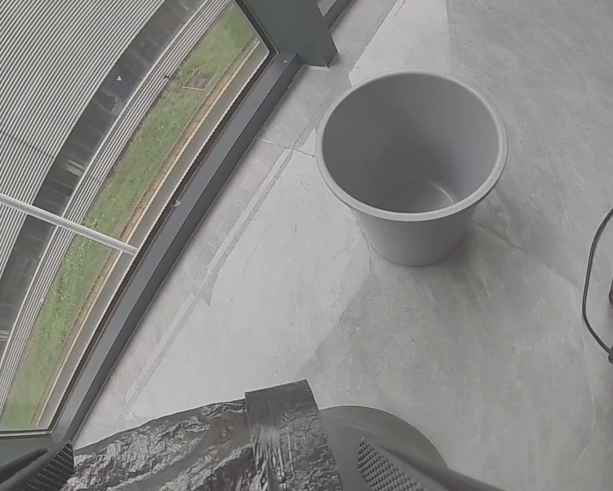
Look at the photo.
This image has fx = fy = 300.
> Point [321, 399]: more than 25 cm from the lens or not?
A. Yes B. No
A.
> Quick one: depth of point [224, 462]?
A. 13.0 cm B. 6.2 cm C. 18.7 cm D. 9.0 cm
D.
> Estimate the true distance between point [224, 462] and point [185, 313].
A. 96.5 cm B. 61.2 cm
B.
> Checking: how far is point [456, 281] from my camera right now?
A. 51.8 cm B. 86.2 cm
A.
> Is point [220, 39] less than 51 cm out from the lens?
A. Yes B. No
B.
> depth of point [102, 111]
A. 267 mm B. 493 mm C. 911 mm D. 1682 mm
B.
